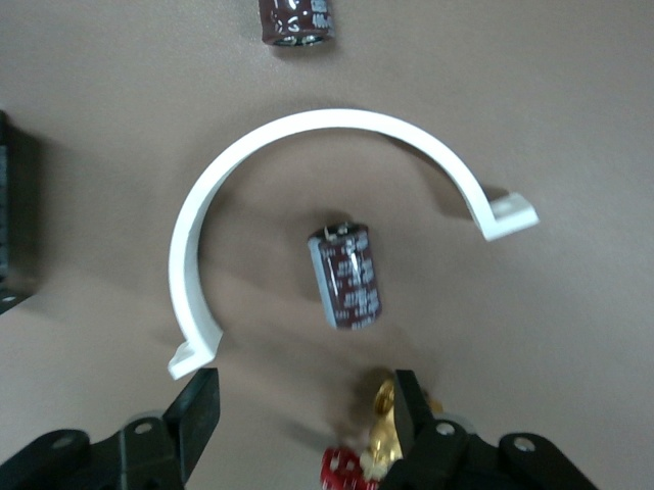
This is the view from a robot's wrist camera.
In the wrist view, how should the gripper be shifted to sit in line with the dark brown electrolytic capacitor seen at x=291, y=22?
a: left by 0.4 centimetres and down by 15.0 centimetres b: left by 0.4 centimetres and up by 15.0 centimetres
b
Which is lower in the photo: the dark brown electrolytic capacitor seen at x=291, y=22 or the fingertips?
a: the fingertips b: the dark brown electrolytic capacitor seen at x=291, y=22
a
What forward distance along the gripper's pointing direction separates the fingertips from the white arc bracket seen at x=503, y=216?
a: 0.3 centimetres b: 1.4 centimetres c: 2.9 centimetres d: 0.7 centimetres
c
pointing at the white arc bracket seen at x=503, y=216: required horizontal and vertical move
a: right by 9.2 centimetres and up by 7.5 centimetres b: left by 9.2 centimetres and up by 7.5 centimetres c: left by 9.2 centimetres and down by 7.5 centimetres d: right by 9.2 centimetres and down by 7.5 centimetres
a
